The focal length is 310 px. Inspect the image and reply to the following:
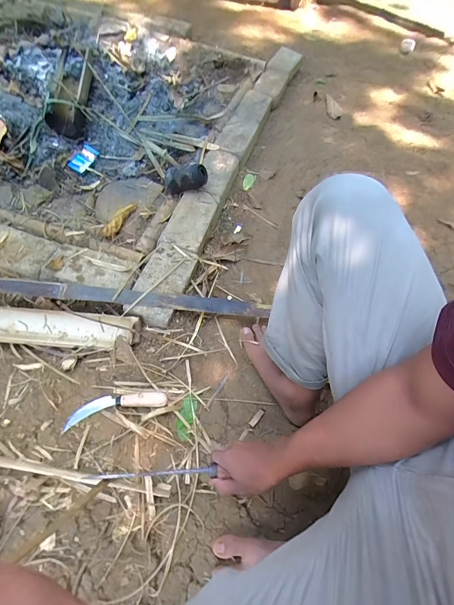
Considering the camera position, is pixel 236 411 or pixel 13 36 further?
pixel 13 36

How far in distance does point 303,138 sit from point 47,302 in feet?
3.381

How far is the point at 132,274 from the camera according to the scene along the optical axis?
0.712 metres

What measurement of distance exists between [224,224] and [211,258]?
0.461ft

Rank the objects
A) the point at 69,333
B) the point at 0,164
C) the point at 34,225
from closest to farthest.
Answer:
the point at 69,333 < the point at 34,225 < the point at 0,164

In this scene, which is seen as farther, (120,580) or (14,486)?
(14,486)

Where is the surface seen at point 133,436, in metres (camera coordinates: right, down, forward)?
(-0.183, 0.260, 0.595)

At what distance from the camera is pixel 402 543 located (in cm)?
31.0

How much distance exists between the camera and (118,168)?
1084mm

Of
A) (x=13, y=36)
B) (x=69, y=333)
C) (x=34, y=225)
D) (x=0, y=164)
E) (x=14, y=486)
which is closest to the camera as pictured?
(x=14, y=486)

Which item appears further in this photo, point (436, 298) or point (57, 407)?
point (57, 407)

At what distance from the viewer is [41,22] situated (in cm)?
151.7

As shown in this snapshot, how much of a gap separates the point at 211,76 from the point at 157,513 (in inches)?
66.06

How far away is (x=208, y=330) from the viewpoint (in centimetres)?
71.9

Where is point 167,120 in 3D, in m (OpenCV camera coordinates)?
(-0.228, -0.693, 1.162)

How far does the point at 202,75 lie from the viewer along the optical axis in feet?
4.662

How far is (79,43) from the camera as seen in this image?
1.517 meters

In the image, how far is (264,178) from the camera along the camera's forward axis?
1059mm

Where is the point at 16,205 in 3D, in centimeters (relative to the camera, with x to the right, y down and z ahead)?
(-57.8, -26.6, 83.9)

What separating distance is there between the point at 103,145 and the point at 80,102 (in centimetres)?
14.5

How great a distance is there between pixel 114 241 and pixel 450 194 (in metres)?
1.119

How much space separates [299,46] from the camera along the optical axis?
183.8 cm

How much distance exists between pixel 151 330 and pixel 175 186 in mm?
428
